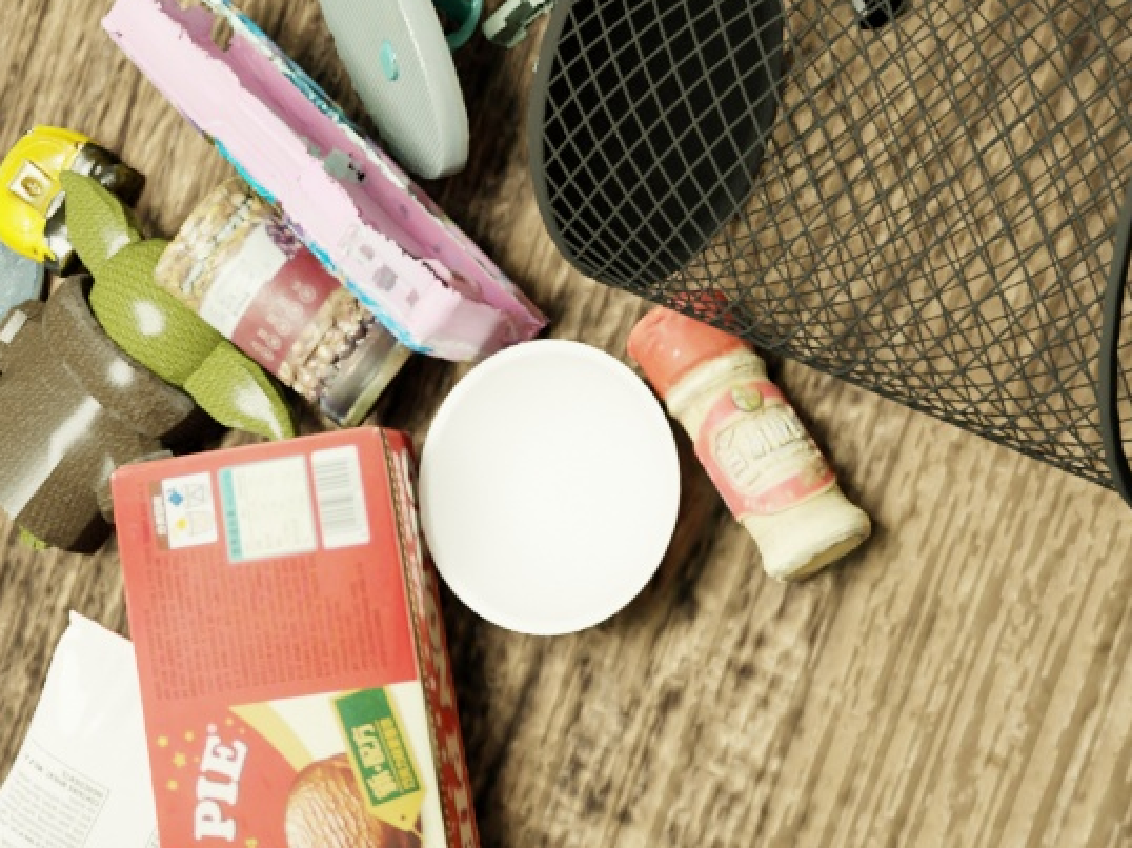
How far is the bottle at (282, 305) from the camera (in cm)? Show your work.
Edge pixels: (184, 221), (388, 386)
True size ~ 10.8 cm
Size in the image = sqrt((388 - 184)**2 + (386 - 221)**2) = 262 px
Focal length ~ 1930 px
Depth = focal length * true size / size in the image = 1930 * 10.8 / 262 = 79.6 cm
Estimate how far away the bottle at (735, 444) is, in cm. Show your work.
Edge pixels: (658, 308), (829, 565)
True size ~ 11.2 cm
Size in the image = sqrt((829 - 658)**2 + (565 - 308)**2) = 309 px
Depth = focal length * true size / size in the image = 1930 * 11.2 / 309 = 70.0 cm
